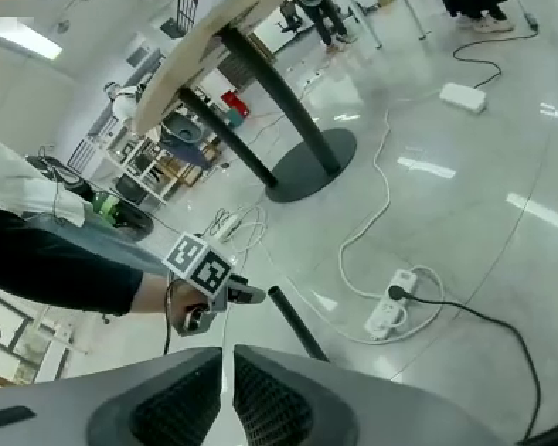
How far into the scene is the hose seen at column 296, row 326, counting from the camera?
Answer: 522 millimetres
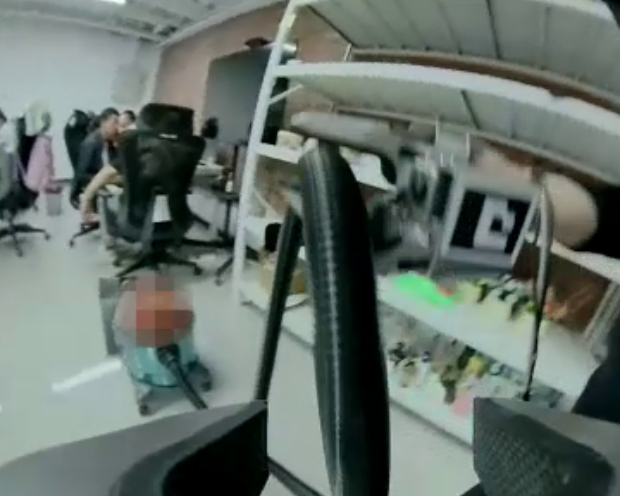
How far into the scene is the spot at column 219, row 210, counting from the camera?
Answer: 2880 millimetres
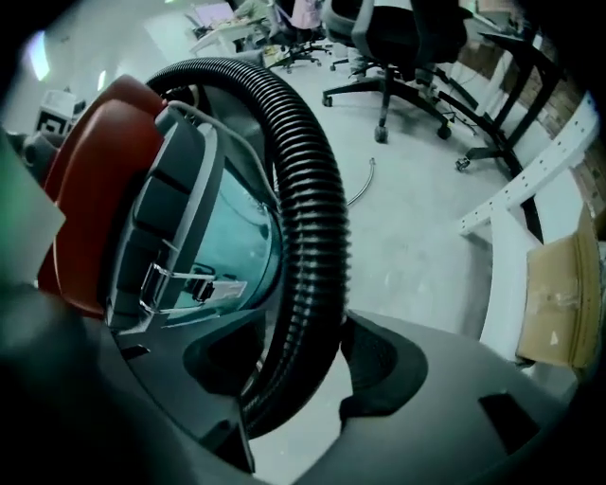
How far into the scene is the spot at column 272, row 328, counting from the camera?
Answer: 346 millimetres
